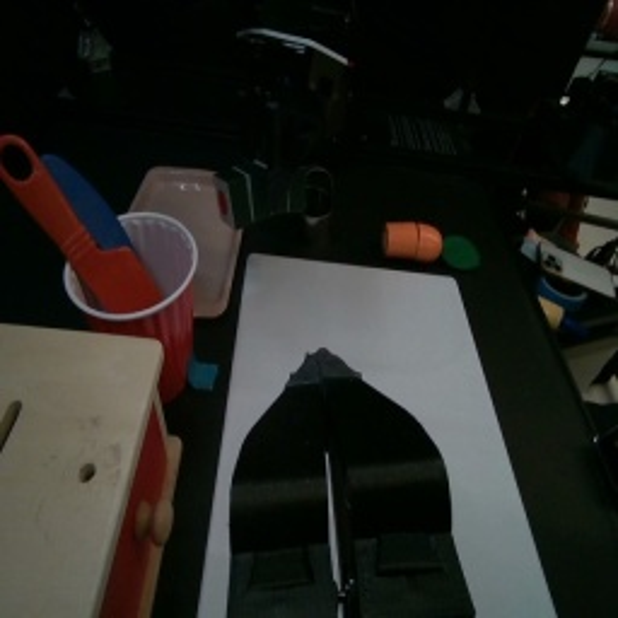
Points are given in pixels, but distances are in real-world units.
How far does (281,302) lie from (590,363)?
55.6 cm

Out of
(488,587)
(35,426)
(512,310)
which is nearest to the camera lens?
(35,426)

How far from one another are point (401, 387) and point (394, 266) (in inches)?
5.91

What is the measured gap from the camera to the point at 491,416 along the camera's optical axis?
377mm

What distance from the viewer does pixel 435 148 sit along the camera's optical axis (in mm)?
643

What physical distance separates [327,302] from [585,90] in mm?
517

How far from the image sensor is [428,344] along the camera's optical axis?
42.2 centimetres

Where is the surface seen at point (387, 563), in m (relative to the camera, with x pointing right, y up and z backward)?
(0.015, -0.037, -0.071)

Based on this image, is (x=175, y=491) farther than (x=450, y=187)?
No

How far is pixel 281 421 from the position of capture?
0.103 metres

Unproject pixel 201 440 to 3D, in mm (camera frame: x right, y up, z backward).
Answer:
(-100, -89, -338)

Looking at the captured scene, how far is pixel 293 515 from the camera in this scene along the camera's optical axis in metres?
0.077

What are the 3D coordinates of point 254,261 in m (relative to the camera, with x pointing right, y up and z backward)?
(-0.071, 0.046, -0.472)

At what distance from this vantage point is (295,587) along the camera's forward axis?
72mm

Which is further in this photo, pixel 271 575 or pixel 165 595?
pixel 165 595

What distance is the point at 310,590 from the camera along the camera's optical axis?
0.246 feet

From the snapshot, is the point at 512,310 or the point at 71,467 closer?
the point at 71,467

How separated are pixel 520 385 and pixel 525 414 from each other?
0.030 meters

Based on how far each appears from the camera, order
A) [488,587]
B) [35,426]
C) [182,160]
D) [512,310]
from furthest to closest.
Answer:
1. [182,160]
2. [512,310]
3. [488,587]
4. [35,426]

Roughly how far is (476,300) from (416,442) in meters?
0.433

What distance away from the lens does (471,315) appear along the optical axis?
45.8 cm

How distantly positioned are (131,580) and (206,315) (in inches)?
8.47

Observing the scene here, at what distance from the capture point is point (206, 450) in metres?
0.333
